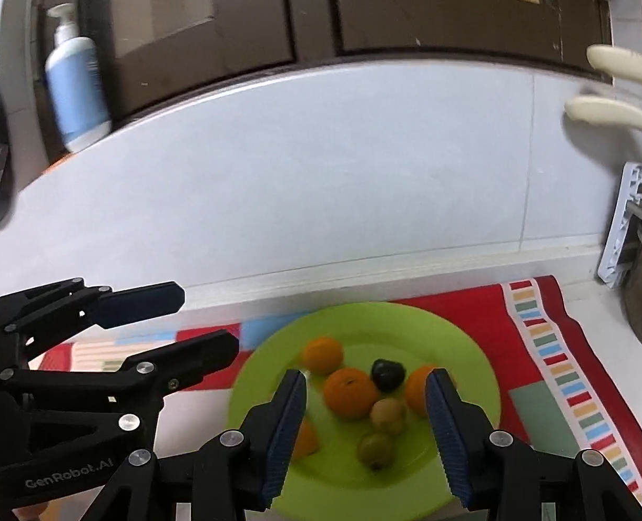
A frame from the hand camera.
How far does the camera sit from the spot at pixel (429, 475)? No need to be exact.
It's roughly 0.17 meters from the lens.
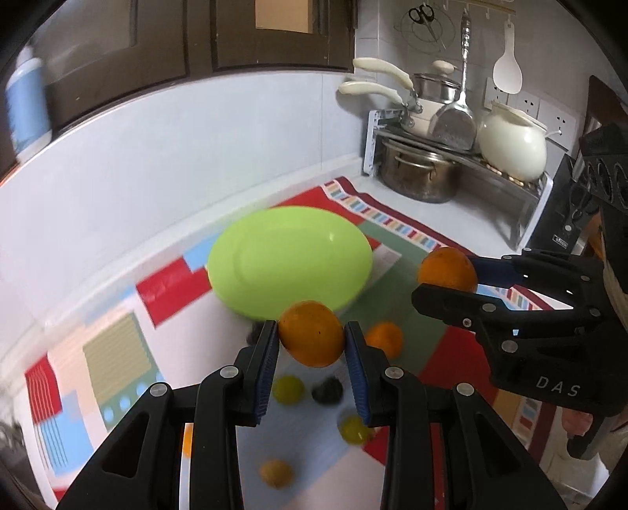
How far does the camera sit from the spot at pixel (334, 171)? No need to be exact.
It's roughly 0.47 meters from the lens.
